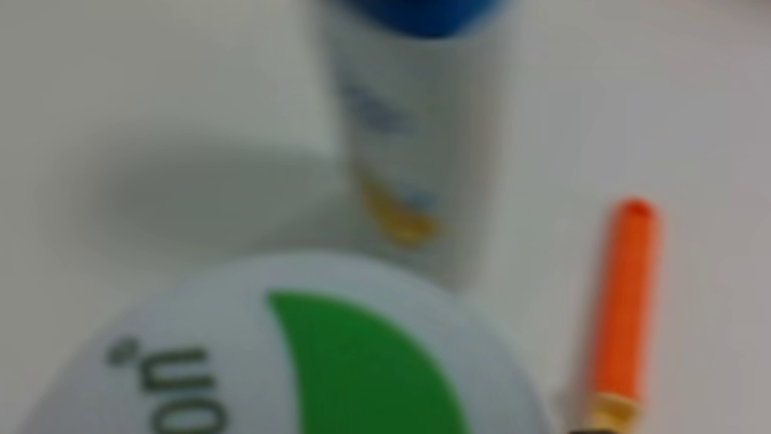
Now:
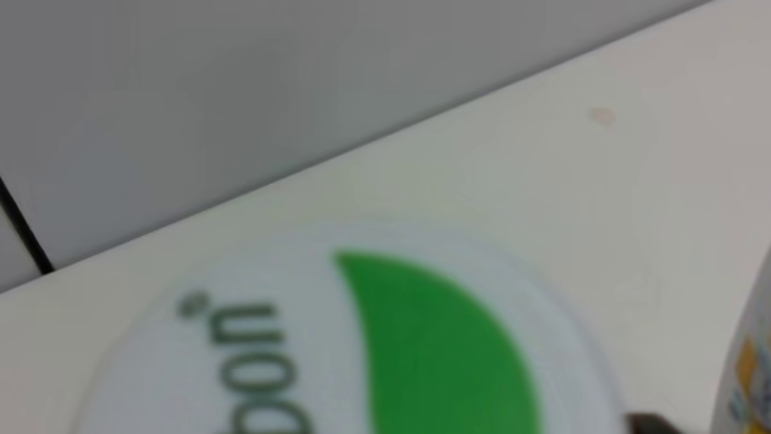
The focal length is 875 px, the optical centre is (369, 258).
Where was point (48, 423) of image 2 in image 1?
out of view
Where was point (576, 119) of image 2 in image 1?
out of view
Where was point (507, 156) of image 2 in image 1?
out of view
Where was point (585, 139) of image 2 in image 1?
out of view
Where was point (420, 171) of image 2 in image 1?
out of view
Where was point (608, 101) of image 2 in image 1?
out of view
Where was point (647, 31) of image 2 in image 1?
out of view
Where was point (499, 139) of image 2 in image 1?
out of view
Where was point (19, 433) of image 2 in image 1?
out of view
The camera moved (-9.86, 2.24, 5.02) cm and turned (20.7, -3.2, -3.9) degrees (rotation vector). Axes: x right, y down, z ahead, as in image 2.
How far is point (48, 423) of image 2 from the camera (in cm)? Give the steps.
Same point in image 1: out of view, so can't triangulate
Depth by eye ~ 35.7 cm
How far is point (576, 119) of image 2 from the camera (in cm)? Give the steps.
Same point in image 1: out of view, so can't triangulate
Depth by eye ~ 45.6 cm
